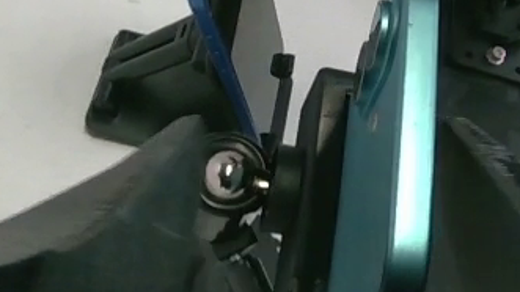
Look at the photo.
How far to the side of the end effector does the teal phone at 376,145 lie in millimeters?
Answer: right 11 mm
